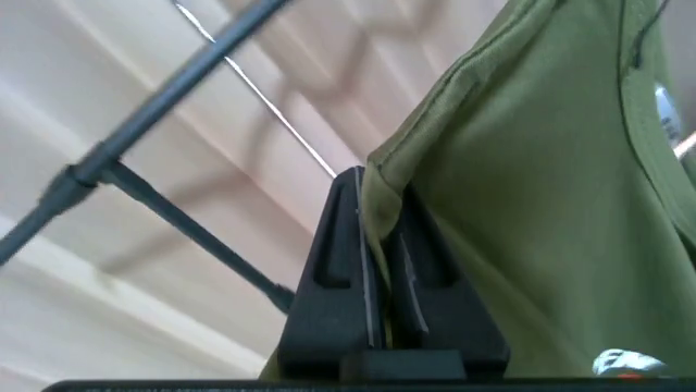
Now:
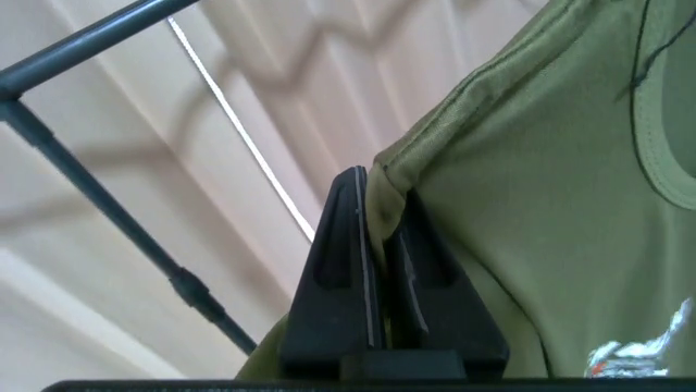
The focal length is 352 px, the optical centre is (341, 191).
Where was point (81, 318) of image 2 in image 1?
[194, 336]
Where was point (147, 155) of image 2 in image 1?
[226, 184]
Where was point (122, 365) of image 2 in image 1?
[233, 373]
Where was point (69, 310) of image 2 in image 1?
[183, 331]
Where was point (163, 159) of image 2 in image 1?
[240, 185]
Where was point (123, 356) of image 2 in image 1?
[233, 365]
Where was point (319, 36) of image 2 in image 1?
[365, 39]
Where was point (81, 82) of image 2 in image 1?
[162, 131]
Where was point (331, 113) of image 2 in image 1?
[387, 111]
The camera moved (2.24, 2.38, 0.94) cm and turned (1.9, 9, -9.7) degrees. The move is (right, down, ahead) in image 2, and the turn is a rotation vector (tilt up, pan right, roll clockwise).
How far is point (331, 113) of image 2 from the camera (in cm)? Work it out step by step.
In image 1: (387, 111)
Lens distortion: small
Corrected for the turn = (387, 111) rotated by (-1.9, -9, 9.7) degrees = (343, 128)
Shift in y = 128 - 113 = 15 px
Pixels from centre = 128 - 191 = -63 px
Depth = (focal length × move down - pixels from centre × move ahead) / shift = (352 × 2.38 - (-63) × 0.94) / 15 = (837.76 - (-59.22)) / 15 = 896.98 / 15 = 59.8 cm
